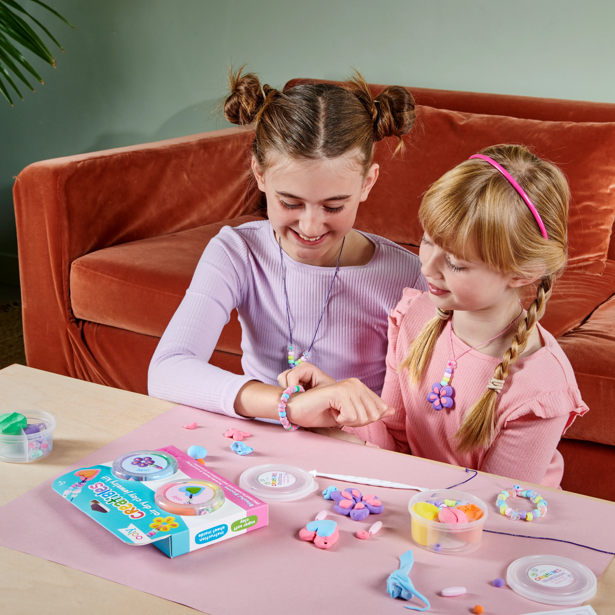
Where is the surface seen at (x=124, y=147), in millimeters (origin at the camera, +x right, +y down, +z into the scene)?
(-586, -512, 2234)

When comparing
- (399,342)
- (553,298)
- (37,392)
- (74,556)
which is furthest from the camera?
(553,298)

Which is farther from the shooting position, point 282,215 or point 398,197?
point 398,197

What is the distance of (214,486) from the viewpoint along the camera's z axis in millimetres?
711

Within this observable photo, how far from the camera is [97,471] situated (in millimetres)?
748

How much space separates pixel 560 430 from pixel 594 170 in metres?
1.11

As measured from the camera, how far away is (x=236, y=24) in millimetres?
2640

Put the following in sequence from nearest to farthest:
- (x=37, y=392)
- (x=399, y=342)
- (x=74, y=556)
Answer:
(x=74, y=556) < (x=37, y=392) < (x=399, y=342)

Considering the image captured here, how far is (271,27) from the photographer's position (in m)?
2.58

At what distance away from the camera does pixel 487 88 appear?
229 centimetres

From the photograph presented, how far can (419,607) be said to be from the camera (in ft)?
1.94

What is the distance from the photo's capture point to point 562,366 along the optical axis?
1012 millimetres

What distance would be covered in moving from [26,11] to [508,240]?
2.82m

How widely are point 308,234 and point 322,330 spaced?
0.82 feet

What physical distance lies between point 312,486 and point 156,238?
153 cm

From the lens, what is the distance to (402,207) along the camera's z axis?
2.09 meters

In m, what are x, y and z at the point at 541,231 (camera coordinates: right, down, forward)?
(0.31, -0.10, 0.94)

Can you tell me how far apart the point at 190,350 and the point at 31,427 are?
322 millimetres

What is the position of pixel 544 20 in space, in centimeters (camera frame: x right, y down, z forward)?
(73, -88, 214)

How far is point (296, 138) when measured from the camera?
1.06 meters

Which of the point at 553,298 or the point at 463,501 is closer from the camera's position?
the point at 463,501

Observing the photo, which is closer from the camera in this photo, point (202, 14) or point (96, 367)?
point (96, 367)

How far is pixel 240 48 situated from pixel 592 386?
1.89 m
